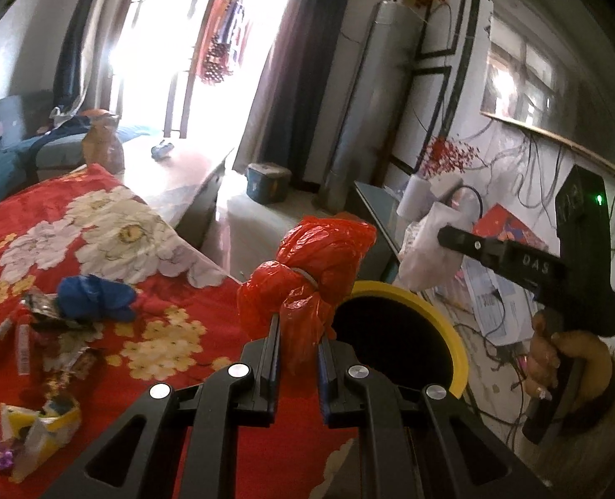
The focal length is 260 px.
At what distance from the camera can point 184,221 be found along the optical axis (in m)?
0.736

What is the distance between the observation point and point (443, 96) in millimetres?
1199

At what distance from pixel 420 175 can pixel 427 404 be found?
1153 mm

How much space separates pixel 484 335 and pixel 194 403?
2.371 feet

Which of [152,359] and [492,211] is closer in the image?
[152,359]

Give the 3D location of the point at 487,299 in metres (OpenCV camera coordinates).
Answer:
(0.532, 0.141, 0.606)

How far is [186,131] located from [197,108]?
33.3 cm

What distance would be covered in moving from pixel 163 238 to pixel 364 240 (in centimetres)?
28.2

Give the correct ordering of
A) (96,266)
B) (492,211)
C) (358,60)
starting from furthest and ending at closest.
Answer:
(358,60) → (492,211) → (96,266)

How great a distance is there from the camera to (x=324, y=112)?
1875 millimetres

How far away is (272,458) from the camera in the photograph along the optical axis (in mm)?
142

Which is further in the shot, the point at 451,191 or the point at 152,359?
the point at 451,191

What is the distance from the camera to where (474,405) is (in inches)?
14.05

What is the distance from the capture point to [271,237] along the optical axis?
153.2 cm

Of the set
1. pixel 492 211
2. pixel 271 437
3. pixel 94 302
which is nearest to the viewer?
pixel 271 437

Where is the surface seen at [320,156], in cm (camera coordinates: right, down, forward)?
(11.5, -79.1, 208.6)

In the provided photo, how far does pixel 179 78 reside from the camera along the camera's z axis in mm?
1774

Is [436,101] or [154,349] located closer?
[154,349]

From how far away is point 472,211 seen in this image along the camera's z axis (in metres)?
0.940

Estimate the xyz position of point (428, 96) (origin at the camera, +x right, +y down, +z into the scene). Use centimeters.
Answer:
(82.2, -103.4, 135.5)

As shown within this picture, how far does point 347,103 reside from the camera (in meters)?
1.674

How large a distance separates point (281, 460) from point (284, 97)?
2.081 meters

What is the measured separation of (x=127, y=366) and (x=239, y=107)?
284.2 centimetres
